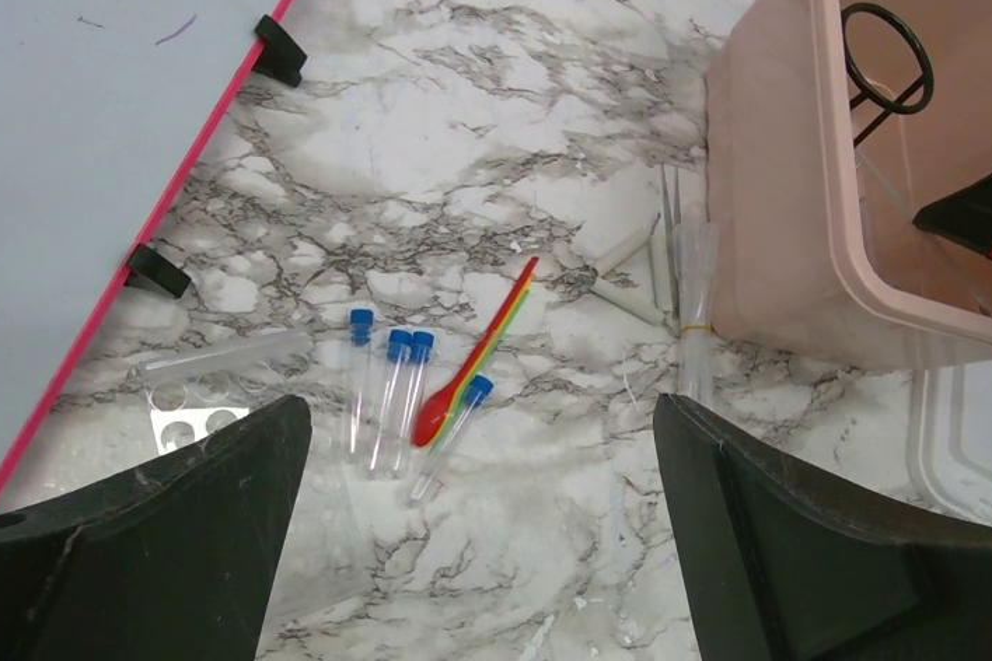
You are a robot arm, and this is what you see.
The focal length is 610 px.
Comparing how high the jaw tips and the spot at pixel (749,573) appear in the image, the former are higher.
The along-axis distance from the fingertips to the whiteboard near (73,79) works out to 0.174 meters.
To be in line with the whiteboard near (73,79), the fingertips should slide 0.184 meters left.
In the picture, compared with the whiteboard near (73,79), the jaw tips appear lower.
